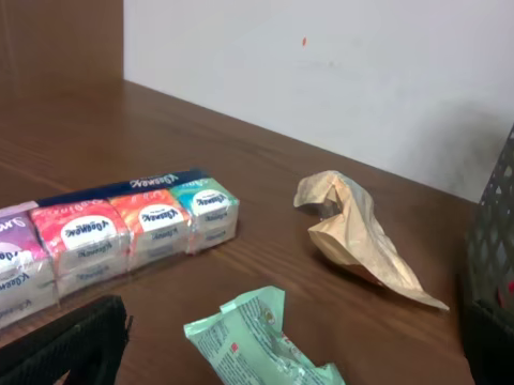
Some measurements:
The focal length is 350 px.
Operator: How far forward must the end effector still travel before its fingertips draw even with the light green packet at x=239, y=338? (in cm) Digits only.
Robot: 10
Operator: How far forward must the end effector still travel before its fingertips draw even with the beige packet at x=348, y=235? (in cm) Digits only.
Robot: 22
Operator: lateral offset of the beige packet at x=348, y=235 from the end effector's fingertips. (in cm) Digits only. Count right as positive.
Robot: +5
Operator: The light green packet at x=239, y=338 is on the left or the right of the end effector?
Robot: left
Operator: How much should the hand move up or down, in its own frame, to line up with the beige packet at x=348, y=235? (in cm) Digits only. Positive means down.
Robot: +12
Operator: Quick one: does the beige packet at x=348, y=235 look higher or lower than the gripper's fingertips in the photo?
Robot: higher
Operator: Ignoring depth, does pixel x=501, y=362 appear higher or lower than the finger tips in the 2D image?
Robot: lower
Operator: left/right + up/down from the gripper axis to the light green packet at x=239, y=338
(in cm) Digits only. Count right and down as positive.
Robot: [-4, +12]
